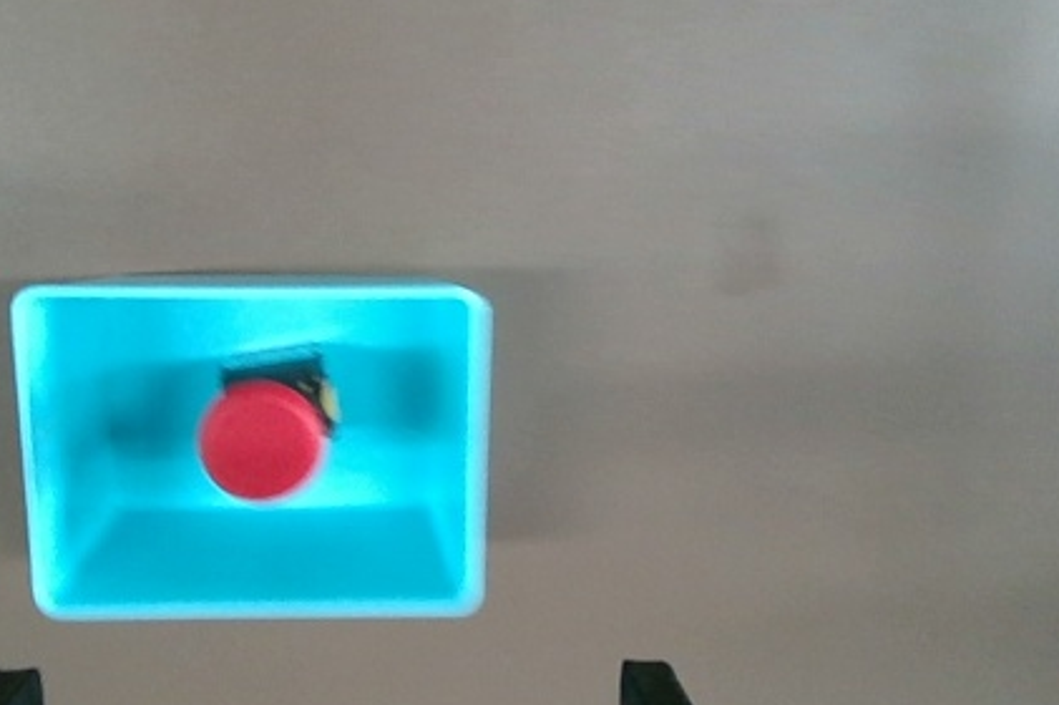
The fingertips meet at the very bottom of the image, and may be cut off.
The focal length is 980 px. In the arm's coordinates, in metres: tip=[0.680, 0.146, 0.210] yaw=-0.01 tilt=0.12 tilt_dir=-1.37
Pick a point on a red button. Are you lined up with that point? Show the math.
Red button: at (260, 441)
Where the gripper would land: (359, 371)
Error right in the picture ≈ -0.029 m
Error up in the picture ≈ 0.000 m
Picture right, in the arm's axes = (cos(yaw), sin(yaw)) = (cos(-0.01), sin(-0.01)) = (1.000, -0.010)
Picture up, in the arm's axes = (-sin(yaw), cos(yaw)) = (0.010, 1.000)
Move = error right × picture right + error up × picture up = -0.029 × (1.000, -0.010) + 0.000 × (0.010, 1.000) = (-0.029, 0.000) m
Target = tip + move = (0.680, 0.146) + (-0.029, 0.000) = (0.651, 0.146) m
Distance to move = √((-0.029)² + 0.000²) = 0.029 m
Lined up (within 0.02 m)? 0.029 ≥ 0.02, so no
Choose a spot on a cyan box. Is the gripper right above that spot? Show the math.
Cyan box: at (137, 537)
Where the gripper would land: (359, 371)
Error right in the picture ≈ -0.083 m
Error up in the picture ≈ -0.054 m
Picture right, in the arm's axes = (cos(yaw), sin(yaw)) = (cos(-0.01), sin(-0.01)) = (1.000, -0.010)
Picture up, in the arm's axes = (-sin(yaw), cos(yaw)) = (0.010, 1.000)
Move = error right × picture right + error up × picture up = -0.083 × (1.000, -0.010) + (-0.054) × (0.010, 1.000) = (-0.084, -0.053) m
Target = tip + move = (0.680, 0.146) + (-0.084, -0.053) = (0.596, 0.093) m
Distance to move = √((-0.084)² + (-0.053)²) = 0.099 m
Lined up (within 0.02 m)? 0.099 ≥ 0.02, so no
